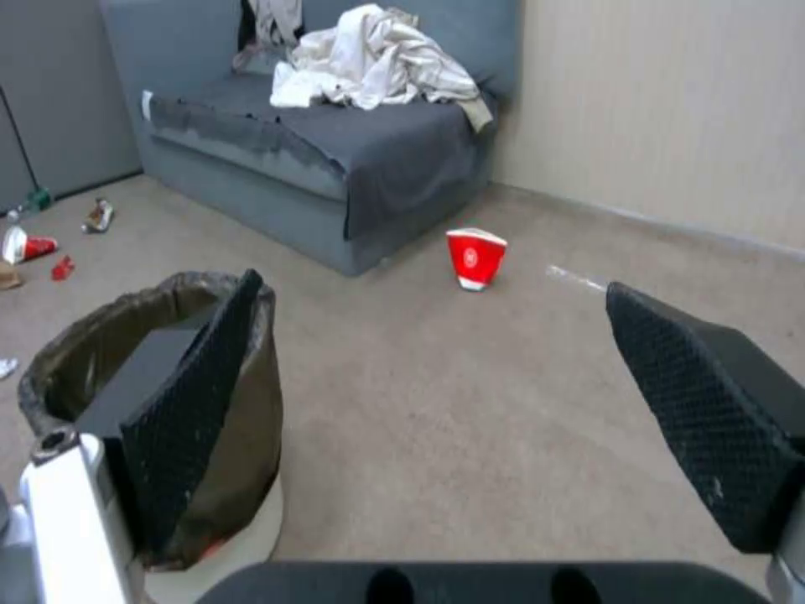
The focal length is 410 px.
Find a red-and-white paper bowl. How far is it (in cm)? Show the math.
Location: (476, 250)
Endpoints: (453, 262), (505, 253)
Apparent size = sqrt((505 - 453)^2 + (262 - 253)^2) = 53 px
Actual size: about 12.9 cm
Depth = focal length * actual size / apparent size = 410 * 12.9 / 53 = 99.8 cm
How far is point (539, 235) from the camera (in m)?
1.249
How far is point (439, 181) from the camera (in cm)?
120.4
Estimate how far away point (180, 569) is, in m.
0.451
